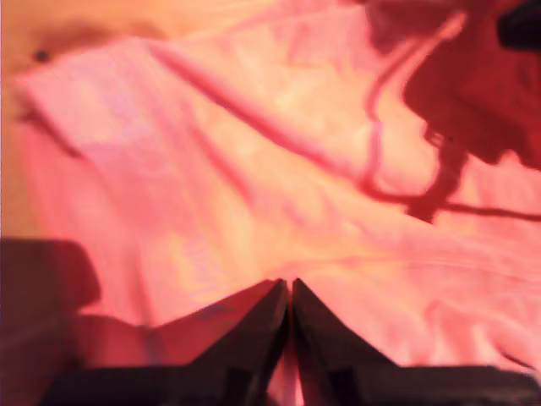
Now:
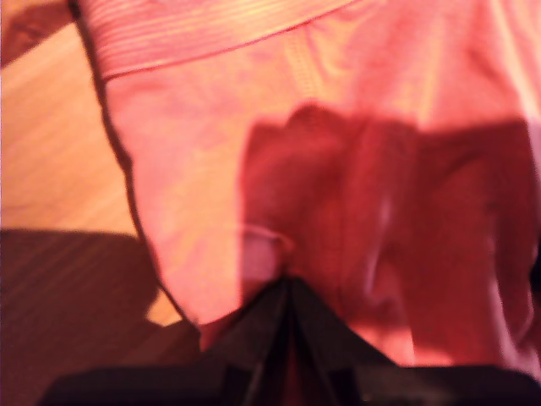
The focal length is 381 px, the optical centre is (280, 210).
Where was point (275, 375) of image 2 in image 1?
on the gripper
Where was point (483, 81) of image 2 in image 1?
out of view
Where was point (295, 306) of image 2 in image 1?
on the gripper
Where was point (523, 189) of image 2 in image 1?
out of view
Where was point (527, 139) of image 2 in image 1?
out of view
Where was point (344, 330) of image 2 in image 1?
on the gripper
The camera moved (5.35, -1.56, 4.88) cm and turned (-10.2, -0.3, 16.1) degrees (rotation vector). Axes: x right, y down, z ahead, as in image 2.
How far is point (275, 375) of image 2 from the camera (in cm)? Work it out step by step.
Match in image 1: it moves with the camera, so can't triangulate
Estimated depth: about 9.9 cm
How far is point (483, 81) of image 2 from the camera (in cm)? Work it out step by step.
Match in image 1: out of view, so can't triangulate
Estimated depth: about 13.7 cm
